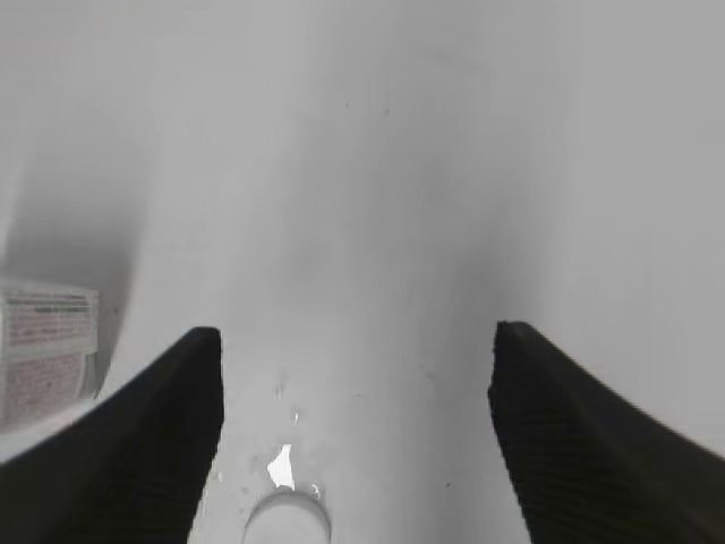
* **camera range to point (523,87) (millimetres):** 281
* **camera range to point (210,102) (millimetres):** 272
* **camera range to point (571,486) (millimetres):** 84
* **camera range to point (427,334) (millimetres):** 272
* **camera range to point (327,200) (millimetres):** 273
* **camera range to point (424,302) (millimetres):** 273
